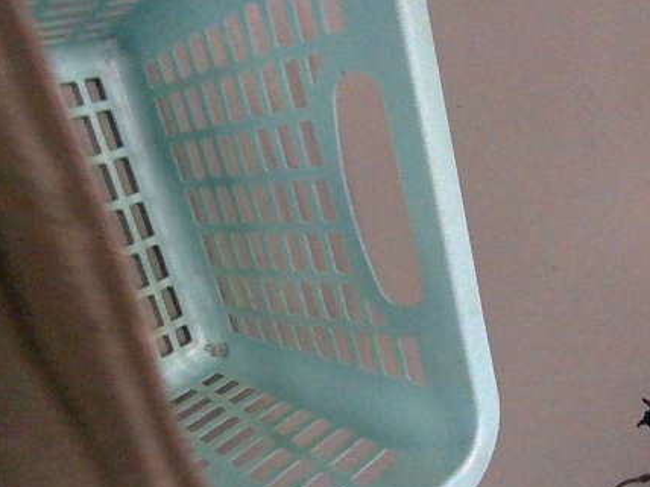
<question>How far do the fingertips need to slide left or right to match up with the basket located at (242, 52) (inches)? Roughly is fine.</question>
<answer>Should be 2 inches left.</answer>
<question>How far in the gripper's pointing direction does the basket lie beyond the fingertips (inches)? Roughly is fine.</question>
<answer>9 inches from the fingertips.</answer>
